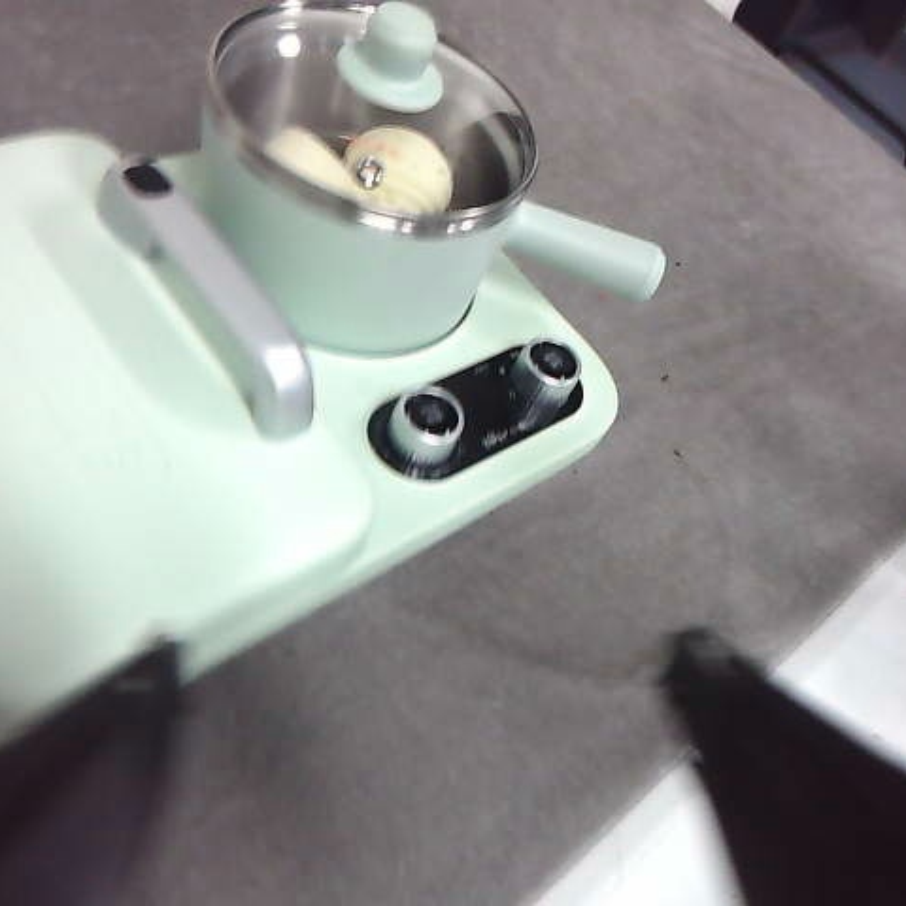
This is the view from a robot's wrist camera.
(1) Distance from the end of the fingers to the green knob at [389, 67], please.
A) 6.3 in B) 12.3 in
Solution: B
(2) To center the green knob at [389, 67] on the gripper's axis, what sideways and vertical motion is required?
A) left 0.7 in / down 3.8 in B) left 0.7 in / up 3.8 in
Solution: B
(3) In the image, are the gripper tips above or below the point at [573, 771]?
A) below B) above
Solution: B
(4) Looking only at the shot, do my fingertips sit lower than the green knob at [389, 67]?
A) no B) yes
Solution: B
